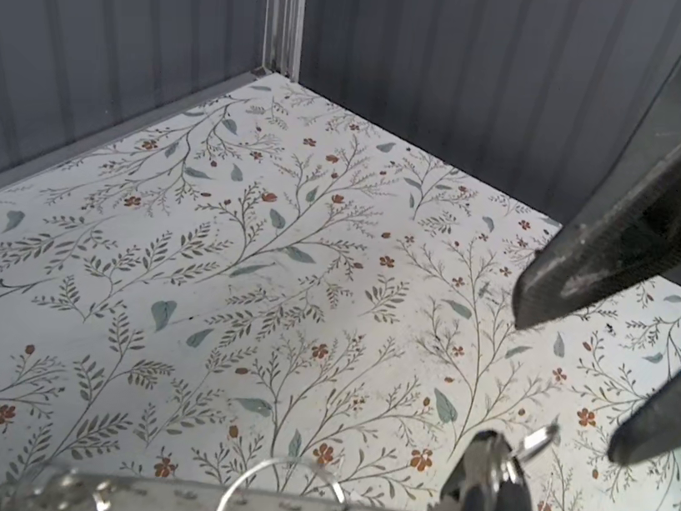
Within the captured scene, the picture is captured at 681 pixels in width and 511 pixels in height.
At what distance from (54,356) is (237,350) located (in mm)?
127

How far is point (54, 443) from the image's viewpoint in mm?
460

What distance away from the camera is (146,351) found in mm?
516

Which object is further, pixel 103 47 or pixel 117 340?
pixel 103 47

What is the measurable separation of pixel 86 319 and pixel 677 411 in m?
0.501

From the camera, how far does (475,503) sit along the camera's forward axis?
88mm

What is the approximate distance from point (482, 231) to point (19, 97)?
48.8cm

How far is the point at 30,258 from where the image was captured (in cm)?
57.2

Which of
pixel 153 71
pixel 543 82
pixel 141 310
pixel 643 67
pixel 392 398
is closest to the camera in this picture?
pixel 392 398

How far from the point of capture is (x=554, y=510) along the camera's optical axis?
0.439 metres

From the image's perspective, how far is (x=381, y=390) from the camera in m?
0.505

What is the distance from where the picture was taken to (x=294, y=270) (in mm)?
592

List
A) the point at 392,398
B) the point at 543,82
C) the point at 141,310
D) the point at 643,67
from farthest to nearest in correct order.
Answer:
the point at 543,82
the point at 643,67
the point at 141,310
the point at 392,398

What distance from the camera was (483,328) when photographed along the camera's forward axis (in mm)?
561

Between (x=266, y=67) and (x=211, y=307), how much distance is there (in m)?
0.468

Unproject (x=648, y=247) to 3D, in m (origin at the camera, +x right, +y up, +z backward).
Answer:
(0.091, 0.001, -0.151)

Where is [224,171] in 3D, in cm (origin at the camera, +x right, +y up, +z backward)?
(-12.0, 9.1, -68.3)

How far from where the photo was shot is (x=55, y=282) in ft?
1.820

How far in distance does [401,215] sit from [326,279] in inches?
5.25

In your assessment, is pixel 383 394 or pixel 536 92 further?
pixel 536 92

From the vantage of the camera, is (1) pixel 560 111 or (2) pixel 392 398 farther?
(1) pixel 560 111

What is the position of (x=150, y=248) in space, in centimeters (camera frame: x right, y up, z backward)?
(-16.5, 0.9, -59.1)

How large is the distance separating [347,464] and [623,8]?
0.528m
